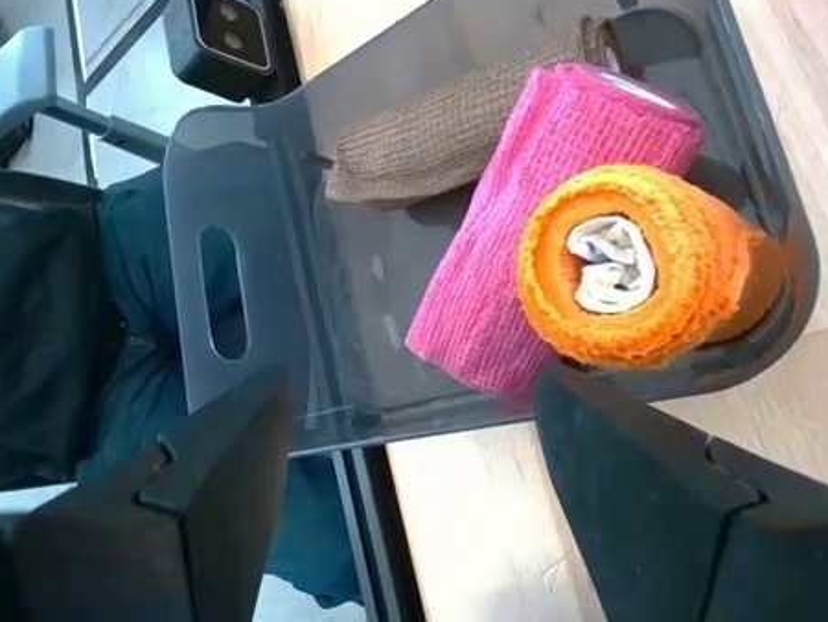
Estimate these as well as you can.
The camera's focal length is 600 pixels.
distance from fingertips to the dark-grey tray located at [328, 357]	0.172 meters
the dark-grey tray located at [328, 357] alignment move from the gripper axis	left 0.028 meters, down 0.073 meters
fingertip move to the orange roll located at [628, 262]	right 0.036 meters, up 0.023 meters, forward 0.005 meters
